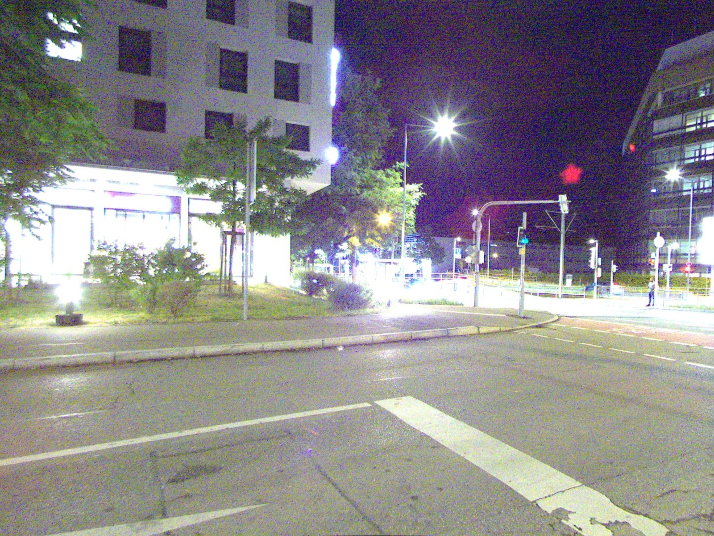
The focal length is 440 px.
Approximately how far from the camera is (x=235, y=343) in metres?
7.30

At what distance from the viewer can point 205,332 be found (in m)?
7.93

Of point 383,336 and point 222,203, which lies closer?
point 383,336

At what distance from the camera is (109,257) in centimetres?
1105

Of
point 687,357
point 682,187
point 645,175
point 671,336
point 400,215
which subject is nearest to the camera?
point 687,357

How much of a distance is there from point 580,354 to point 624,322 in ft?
22.8

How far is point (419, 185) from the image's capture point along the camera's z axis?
32900 millimetres

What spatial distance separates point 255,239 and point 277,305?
32.2 ft

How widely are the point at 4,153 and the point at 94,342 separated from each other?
213 inches

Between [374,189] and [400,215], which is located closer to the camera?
[400,215]

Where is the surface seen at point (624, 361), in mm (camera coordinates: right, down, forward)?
(4458, 1487, 7089)

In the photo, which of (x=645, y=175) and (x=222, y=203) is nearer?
(x=222, y=203)

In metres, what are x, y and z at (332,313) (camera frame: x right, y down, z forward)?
(-0.60, 1.08, 10.81)

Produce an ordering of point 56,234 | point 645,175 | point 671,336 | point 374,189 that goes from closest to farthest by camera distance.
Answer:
point 671,336, point 56,234, point 374,189, point 645,175

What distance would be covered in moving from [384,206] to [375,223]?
5.86 feet

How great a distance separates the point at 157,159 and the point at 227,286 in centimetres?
807

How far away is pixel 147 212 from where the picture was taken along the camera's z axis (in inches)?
780

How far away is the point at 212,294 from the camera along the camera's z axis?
549 inches

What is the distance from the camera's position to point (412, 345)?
8049 millimetres

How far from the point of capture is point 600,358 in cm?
727

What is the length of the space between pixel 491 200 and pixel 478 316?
11257 millimetres

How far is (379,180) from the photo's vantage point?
30969mm

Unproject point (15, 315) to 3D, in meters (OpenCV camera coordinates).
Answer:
(-6.49, 0.87, 8.72)
